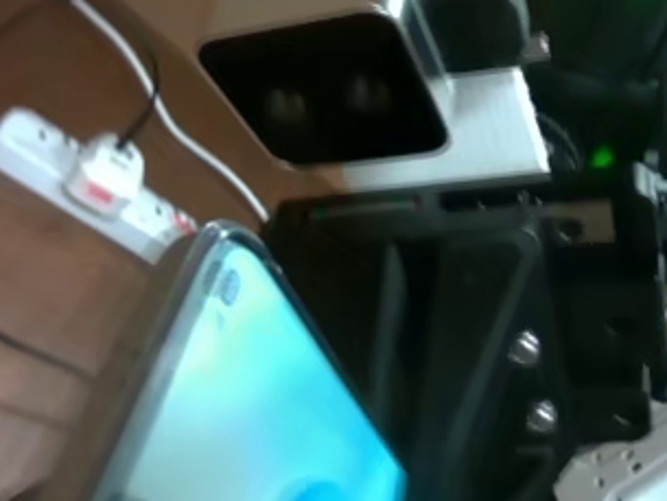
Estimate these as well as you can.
### Can you tell how far the socket @ (31, 143) is from the camera in centimetres?
The camera depth at the socket @ (31, 143) is 57.3 centimetres.

### What's the camera's distance to the glowing phone @ (239, 445) in centimetres?
The distance from the camera to the glowing phone @ (239, 445) comes out to 8.9 centimetres.

### The surface at (79, 383) and the surface at (434, 191): which one is nearer to the camera?
Comparing the surface at (79, 383) and the surface at (434, 191), the smaller distance from the camera belongs to the surface at (434, 191).

### Depth of the surface at (335, 333) from the viewer in centimetres?
The range from the camera to the surface at (335, 333) is 14.9 centimetres.

### Estimate how far from the lens the surface at (598, 27) is. Report lengths in centimetres.
The picture puts the surface at (598, 27) at a depth of 18.9 centimetres.

### How far is the surface at (493, 149) from me, looking through this camera in centimetres?
The camera depth at the surface at (493, 149) is 15.5 centimetres.

### Give me the range from the camera to the surface at (66, 217). Report lengths in centimetres.
In this image, the depth of the surface at (66, 217) is roughly 58.6 centimetres.

### Looking at this photo, what's the depth of the surface at (57, 204) in centimetres?
The z-distance from the camera to the surface at (57, 204) is 58.7 centimetres.

